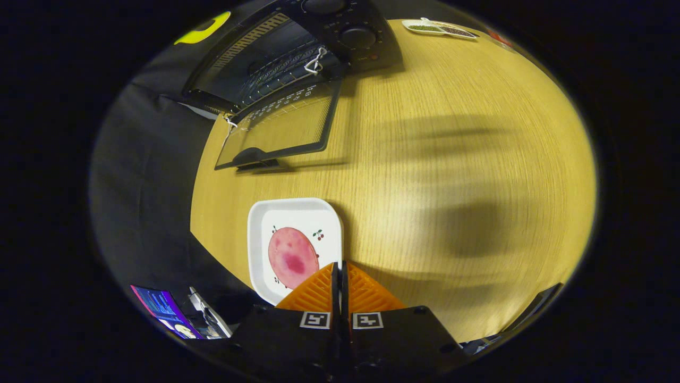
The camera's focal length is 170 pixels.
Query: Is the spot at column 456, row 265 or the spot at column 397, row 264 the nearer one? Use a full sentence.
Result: In the depth comparison of the spot at column 456, row 265 and the spot at column 397, row 264, the closer one is the spot at column 456, row 265.
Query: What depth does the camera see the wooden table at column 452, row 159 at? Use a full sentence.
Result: In this image, the depth of the wooden table at column 452, row 159 is roughly 12.3 cm.
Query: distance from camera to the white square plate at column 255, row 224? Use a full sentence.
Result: The white square plate at column 255, row 224 sits 19.9 cm from the camera.
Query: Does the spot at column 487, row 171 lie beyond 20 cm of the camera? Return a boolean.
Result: false
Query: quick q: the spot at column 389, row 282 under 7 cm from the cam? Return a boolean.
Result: false
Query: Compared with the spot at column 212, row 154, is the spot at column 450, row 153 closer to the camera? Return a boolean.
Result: true
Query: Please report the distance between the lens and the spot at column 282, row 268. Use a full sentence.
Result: Looking through the camera, the spot at column 282, row 268 is about 17.6 cm away.
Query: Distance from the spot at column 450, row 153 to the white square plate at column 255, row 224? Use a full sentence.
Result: In the real scene, the white square plate at column 255, row 224 and the spot at column 450, row 153 are separated by 23.8 cm, point to point.
